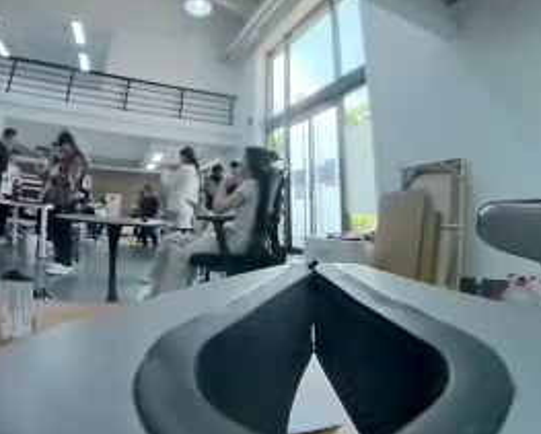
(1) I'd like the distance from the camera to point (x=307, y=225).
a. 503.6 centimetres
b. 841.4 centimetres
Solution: a
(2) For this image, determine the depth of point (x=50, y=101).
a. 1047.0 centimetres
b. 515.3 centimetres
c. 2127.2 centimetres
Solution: b
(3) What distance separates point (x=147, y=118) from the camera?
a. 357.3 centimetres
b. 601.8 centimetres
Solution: b
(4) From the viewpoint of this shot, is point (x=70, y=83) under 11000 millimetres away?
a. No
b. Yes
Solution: b
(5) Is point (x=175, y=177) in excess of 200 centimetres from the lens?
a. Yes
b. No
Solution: a
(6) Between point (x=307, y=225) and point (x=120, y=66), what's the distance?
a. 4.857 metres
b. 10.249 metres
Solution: a
